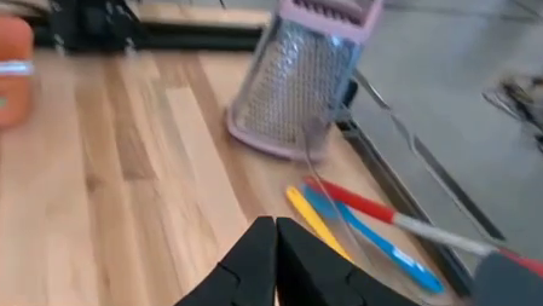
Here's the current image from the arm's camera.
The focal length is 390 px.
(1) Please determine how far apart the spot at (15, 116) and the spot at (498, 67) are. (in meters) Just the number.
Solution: 4.00
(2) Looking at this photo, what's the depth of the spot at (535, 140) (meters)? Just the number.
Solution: 2.85
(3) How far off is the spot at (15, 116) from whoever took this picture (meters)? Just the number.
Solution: 0.46
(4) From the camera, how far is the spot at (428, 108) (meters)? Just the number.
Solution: 2.75
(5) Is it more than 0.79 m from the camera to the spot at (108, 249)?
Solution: no
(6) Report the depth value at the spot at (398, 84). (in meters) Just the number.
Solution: 2.89
